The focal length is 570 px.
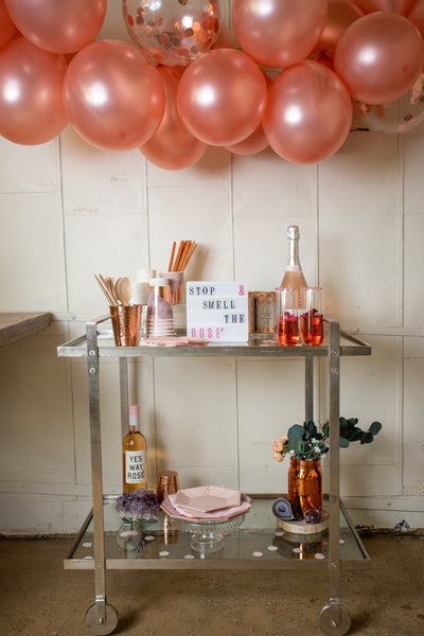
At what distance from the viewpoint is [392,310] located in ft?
6.23

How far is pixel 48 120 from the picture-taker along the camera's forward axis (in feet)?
4.97

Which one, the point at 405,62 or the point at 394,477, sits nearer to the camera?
the point at 405,62

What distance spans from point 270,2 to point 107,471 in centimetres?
151

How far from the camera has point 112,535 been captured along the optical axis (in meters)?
1.61

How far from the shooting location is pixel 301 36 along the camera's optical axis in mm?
1397

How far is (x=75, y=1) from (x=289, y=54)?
21.0 inches

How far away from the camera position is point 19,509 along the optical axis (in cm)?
200

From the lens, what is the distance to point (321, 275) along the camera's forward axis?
1.89m

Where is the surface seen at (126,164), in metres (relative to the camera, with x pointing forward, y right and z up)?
(1.89, -0.28, 0.51)

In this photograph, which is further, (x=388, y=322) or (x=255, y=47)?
(x=388, y=322)

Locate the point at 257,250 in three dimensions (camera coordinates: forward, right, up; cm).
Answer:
(189, 15, 22)

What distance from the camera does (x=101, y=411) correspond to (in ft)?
6.48

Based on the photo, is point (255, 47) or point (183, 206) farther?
point (183, 206)

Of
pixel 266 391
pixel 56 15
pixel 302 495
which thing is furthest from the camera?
pixel 266 391

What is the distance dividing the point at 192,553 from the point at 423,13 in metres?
1.53

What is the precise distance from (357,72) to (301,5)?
0.69ft

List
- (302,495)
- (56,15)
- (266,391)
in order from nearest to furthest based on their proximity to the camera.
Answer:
(56,15)
(302,495)
(266,391)

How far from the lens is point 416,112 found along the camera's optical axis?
158 cm

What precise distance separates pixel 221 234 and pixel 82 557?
3.45 feet

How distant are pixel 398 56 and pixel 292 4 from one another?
284mm

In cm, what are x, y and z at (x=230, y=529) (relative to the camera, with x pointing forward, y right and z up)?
(162, 5, -60)

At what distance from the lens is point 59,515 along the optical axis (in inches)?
78.3
